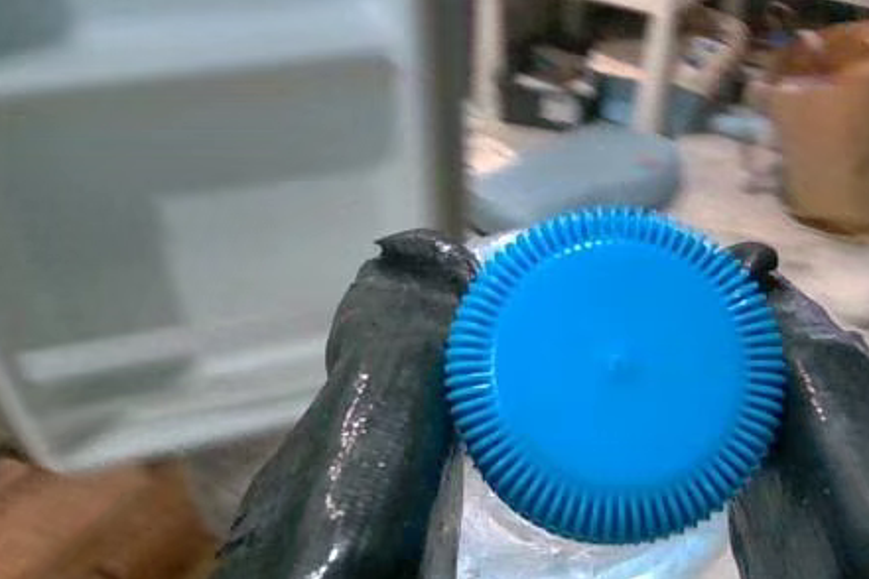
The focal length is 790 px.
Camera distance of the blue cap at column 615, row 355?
7.1 centimeters
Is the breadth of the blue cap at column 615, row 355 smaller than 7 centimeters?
yep
